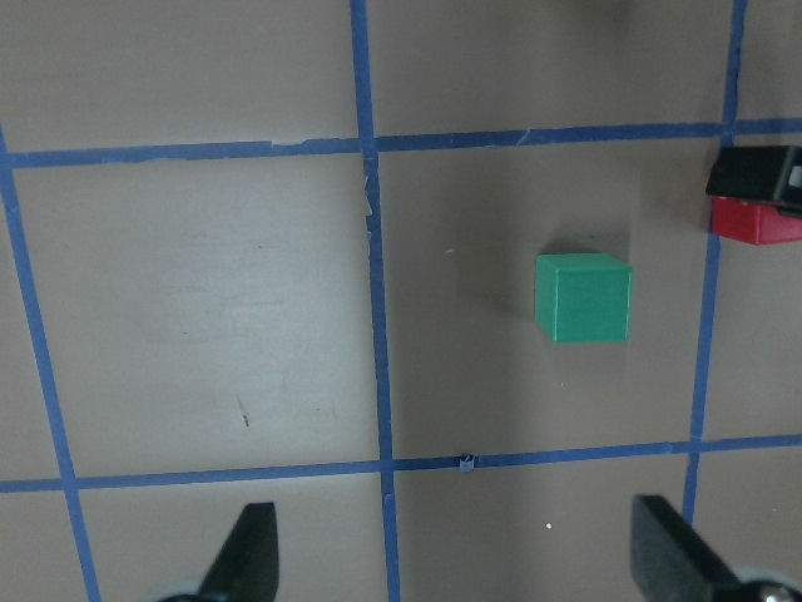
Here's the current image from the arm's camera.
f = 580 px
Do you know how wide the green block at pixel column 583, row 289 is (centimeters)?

6.2

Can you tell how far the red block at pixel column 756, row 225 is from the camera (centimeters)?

36.1

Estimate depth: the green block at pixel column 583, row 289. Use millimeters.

373

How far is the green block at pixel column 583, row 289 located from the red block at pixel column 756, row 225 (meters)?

0.112

